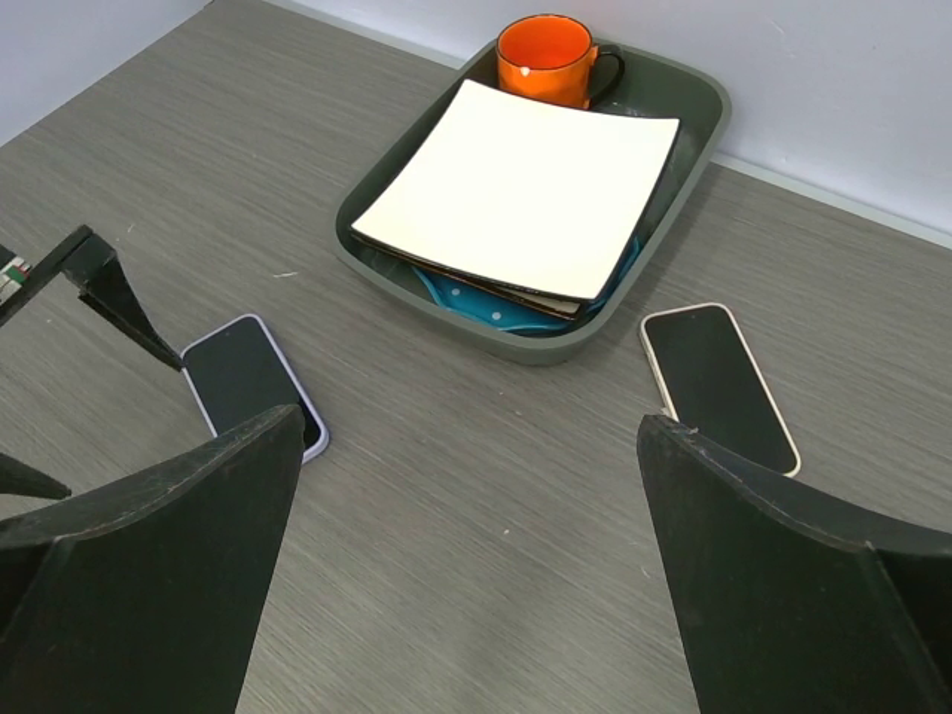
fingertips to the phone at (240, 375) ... 14.9 in.
